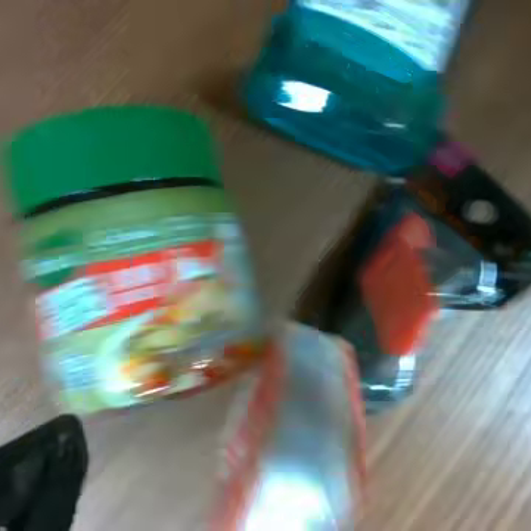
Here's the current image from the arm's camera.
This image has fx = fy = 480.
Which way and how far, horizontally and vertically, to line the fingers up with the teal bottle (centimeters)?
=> 1.0 cm right, 5.8 cm up
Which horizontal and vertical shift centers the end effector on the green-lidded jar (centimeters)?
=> 4.8 cm left, 1.8 cm up
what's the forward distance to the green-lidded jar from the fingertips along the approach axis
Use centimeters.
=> 4.5 cm
